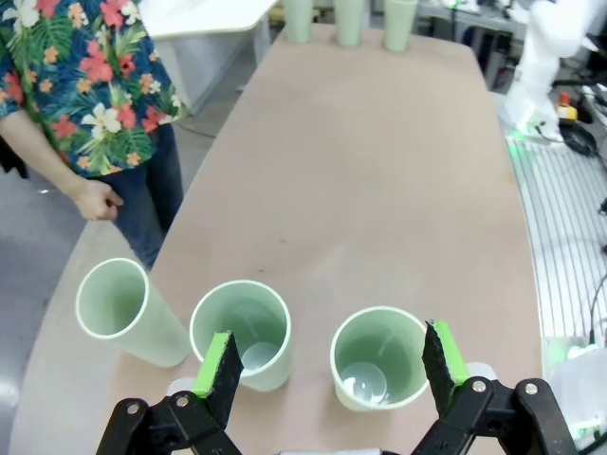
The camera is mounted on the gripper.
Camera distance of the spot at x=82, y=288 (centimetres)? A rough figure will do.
30 centimetres

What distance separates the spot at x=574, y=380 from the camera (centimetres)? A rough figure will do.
42 centimetres

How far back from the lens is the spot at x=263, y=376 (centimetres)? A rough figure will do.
29 centimetres

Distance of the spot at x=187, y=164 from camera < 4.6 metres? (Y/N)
Y

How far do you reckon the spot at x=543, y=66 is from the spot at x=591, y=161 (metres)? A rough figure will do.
0.38 metres

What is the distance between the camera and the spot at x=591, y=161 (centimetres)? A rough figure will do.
82 centimetres

